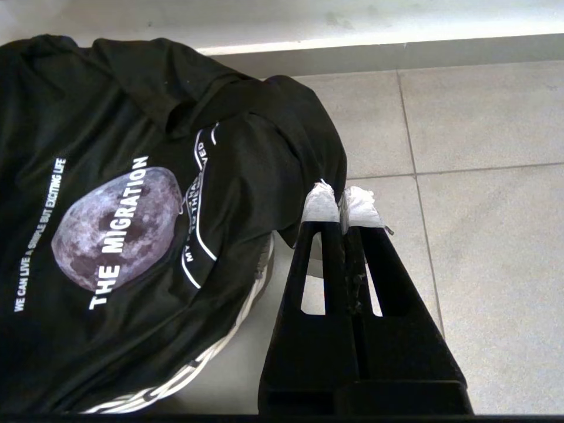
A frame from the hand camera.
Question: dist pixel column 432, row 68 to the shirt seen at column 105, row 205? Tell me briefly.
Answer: 26.2 in or so.

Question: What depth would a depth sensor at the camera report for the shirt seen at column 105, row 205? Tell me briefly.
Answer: Somewhere near 14.6 in.

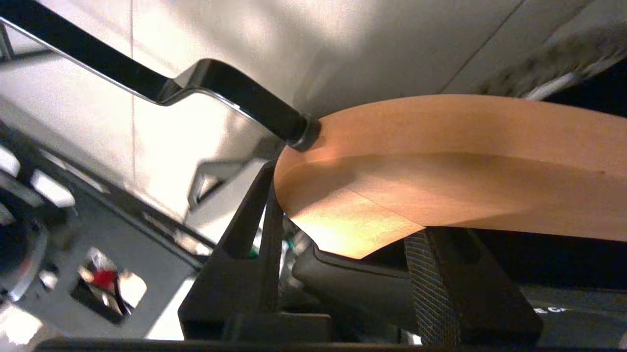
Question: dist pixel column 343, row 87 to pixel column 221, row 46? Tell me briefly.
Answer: 11.7 in or so.

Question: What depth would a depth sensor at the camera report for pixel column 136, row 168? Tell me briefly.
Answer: Somewhere near 47.5 in.

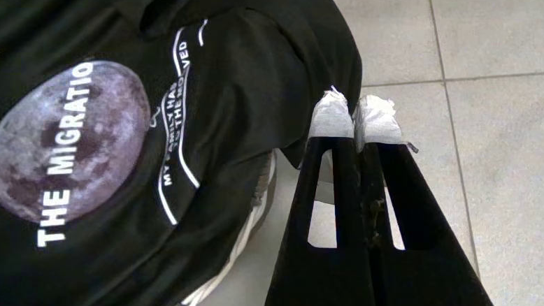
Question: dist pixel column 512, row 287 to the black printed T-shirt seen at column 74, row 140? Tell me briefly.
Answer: 21.5 in or so.

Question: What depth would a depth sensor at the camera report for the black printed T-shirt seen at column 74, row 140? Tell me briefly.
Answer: Somewhere near 13.5 in.

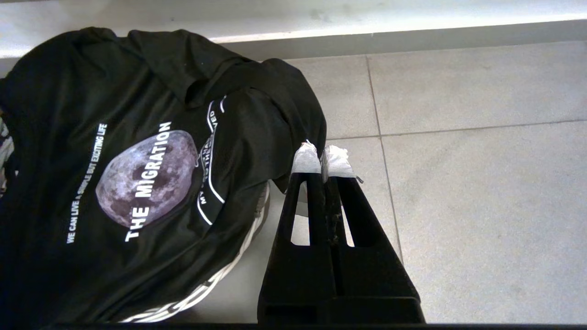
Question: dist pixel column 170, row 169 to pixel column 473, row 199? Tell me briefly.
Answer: 24.2 in or so.

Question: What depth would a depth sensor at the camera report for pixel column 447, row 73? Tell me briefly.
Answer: Somewhere near 29.1 in.

